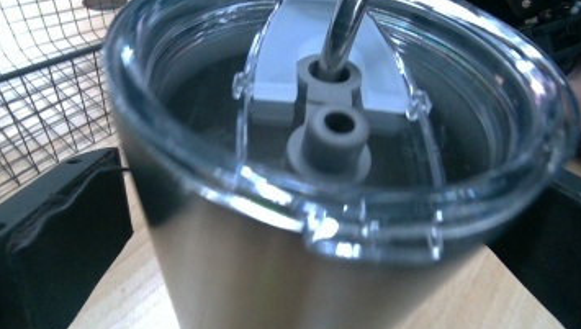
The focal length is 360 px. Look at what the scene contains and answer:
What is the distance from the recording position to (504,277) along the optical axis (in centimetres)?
22.6

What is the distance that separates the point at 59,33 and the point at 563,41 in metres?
0.45

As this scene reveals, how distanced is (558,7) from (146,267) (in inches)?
13.52

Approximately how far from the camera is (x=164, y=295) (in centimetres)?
19.1

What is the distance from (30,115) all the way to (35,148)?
0.120 ft

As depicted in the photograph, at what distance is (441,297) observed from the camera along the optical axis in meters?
0.21

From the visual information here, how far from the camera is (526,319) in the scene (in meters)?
0.21

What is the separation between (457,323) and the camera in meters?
0.20

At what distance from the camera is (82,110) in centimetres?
28.0

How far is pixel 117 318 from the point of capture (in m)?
0.18

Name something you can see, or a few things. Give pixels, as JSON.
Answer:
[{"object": "straw", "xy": [347, 10]}, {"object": "tumbler", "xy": [293, 280]}]

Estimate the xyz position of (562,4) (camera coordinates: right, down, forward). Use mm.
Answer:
(203, -120, 270)

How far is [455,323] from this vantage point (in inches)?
7.99

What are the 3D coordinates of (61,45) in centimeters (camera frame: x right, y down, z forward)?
(-22.8, -11.9, 34.2)
